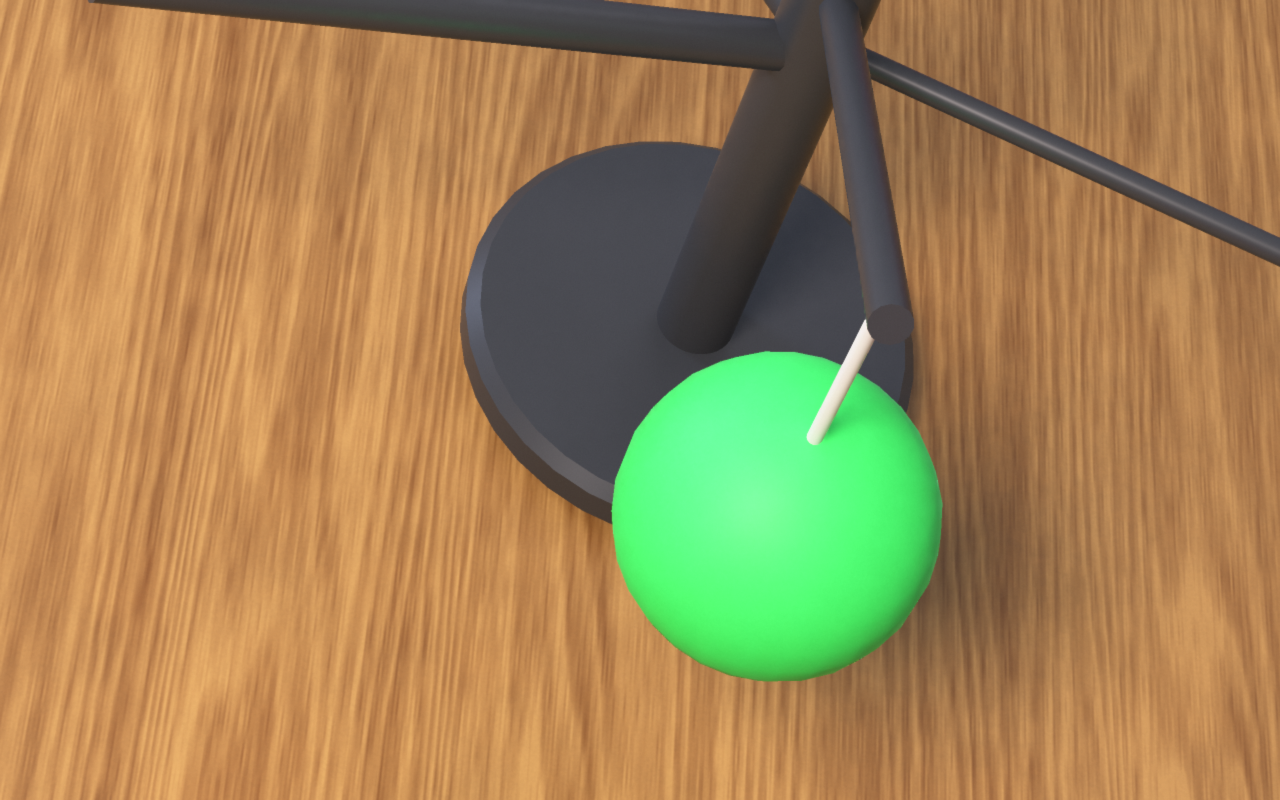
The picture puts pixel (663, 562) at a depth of five hundred sixty millimetres.
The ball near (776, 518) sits five hundred fifty millimetres from the camera.
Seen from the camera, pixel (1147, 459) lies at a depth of seven hundred forty-eight millimetres.
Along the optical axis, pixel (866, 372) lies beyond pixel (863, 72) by one hundred forty-four millimetres.
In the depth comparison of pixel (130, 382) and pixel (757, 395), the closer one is pixel (757, 395).
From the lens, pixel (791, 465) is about five hundred fifty-two millimetres away.
